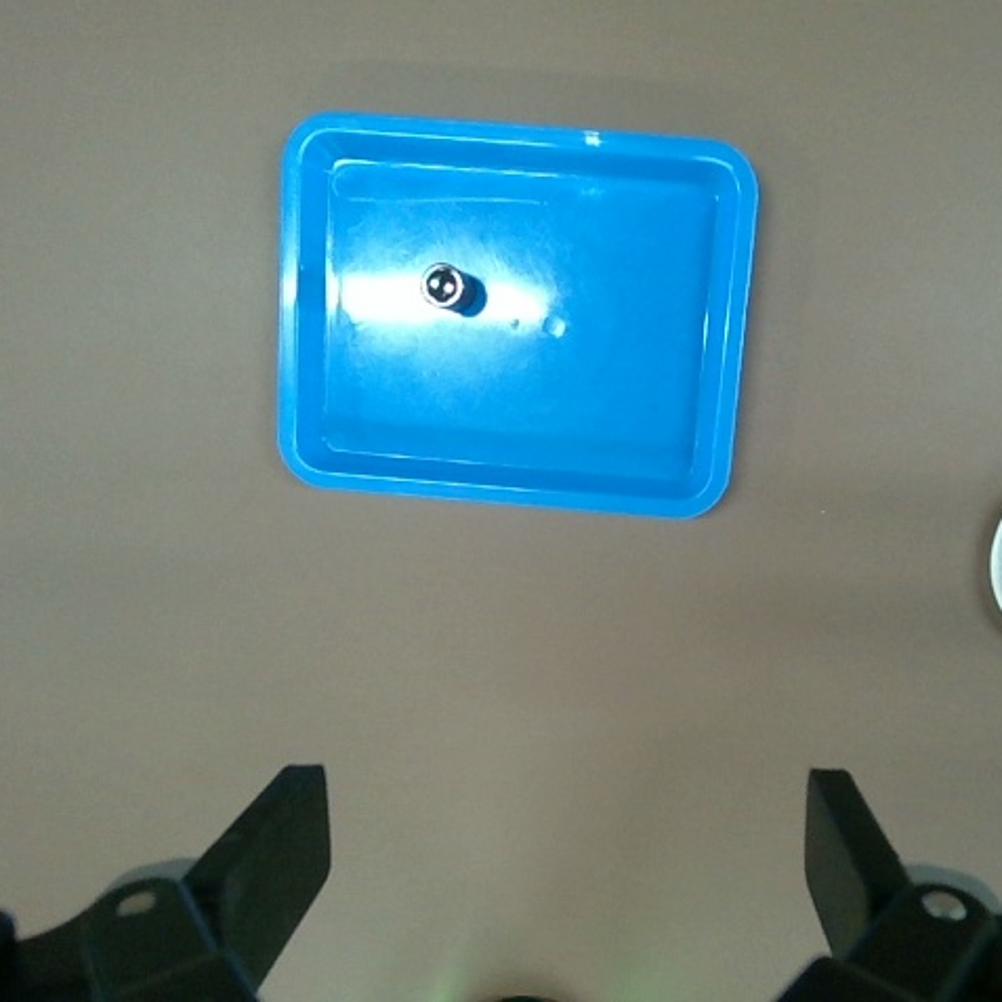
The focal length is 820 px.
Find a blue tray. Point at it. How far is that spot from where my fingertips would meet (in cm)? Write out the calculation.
Where the fingertips would meet: at (566, 814), depth ≈ 16.4 cm
Blue tray: at (515, 299), depth ≈ 60.0 cm
Forward = object depth - fingertip depth = 60.0 - 16.4 = 43.6 cm
Right of the fingertips ≈ -6.5 cm
Down from the fingertips ≈ -21.5 cm
Distance = sqrt(forward^2 + right^2 + down^2) = sqrt(43.6^2 + (-6.5)^2 + (-21.5)^2) = 49.0 cm
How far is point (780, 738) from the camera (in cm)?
65.1
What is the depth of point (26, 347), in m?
0.615
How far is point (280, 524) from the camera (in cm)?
63.3
